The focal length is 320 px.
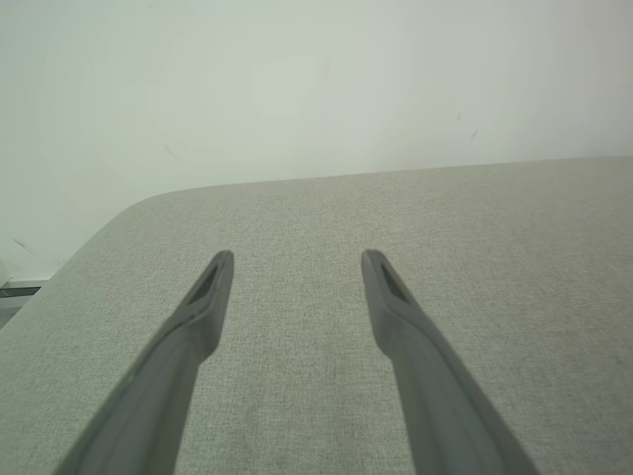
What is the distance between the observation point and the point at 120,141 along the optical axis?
2.082 feet

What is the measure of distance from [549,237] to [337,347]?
0.743 ft

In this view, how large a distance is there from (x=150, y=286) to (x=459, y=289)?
27.5 cm

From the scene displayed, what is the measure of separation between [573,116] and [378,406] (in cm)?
69.2

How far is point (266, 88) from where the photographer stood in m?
0.590

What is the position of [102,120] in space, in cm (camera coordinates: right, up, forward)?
(-42.2, 23.3, 61.5)

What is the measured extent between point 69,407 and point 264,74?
0.560 metres

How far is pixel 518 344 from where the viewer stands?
0.219 meters

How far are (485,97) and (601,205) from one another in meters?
0.336

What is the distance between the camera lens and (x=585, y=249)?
0.948ft

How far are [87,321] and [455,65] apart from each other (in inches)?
25.83

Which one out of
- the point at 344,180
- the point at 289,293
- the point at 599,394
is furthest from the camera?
the point at 344,180

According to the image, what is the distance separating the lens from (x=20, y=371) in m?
0.235

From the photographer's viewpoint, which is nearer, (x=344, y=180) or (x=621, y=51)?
(x=344, y=180)

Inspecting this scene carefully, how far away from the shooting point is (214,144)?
639 mm

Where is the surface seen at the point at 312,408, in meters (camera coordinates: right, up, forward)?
(-0.002, -0.106, 0.196)

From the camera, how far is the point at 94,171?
2.181 feet

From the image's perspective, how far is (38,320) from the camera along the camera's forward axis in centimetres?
28.4

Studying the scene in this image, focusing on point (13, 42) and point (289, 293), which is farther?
point (13, 42)

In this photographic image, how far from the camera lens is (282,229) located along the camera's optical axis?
0.356 m

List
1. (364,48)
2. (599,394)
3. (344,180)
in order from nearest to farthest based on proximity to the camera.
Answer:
(599,394) < (344,180) < (364,48)

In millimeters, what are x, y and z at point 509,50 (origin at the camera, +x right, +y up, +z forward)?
(326, 316, 566)

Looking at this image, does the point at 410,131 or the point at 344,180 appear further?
the point at 410,131
